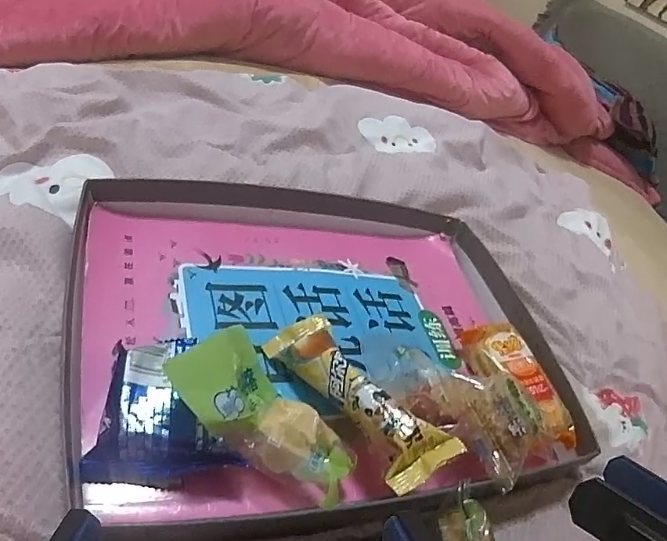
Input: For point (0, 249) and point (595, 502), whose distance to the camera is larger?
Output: point (0, 249)
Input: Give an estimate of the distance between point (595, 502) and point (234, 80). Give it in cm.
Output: 51.6 centimeters
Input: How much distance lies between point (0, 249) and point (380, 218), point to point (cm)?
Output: 27.3 centimeters
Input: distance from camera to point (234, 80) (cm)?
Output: 51.5 centimeters
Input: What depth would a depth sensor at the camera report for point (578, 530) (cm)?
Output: 24.4 centimeters
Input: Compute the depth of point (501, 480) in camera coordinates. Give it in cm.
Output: 20.8 centimeters
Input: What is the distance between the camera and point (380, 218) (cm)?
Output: 38.5 centimeters
